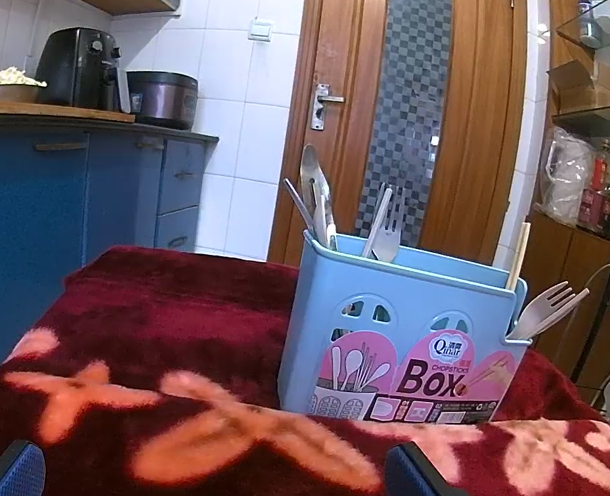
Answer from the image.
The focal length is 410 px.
For the wooden door seen at <410, 94> and the red flowered blanket seen at <161, 469>, which is farther from the camera?
Answer:
The wooden door.
How far is the wooden door seen at <410, 94> from the light blue utensil box seen at <397, 331>? Give it in m.
Answer:
Approx. 1.37 metres.
Okay, the light blue utensil box seen at <397, 331> versus the point at <179, 21>: which one's closer to the camera?
Answer:
The light blue utensil box seen at <397, 331>.
Depth reading at the point at <370, 187>? Give it in m.
Answer:
Approx. 1.50 metres.
